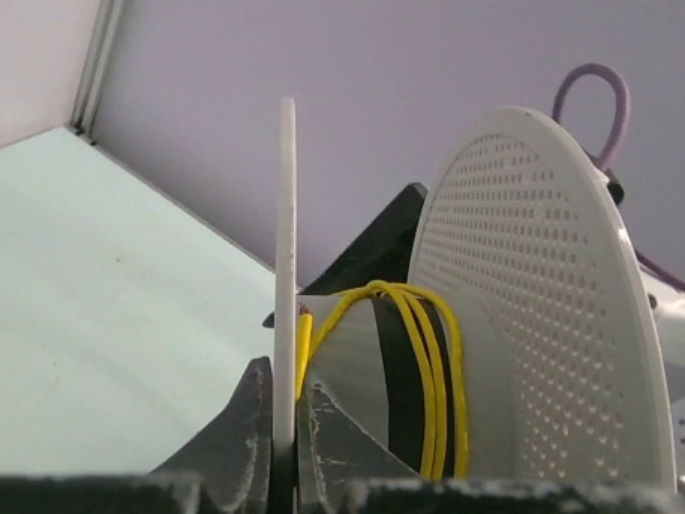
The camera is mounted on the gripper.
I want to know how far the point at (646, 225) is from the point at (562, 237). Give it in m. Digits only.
0.736
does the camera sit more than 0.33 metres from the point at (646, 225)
yes
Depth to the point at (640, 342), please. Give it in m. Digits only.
0.113
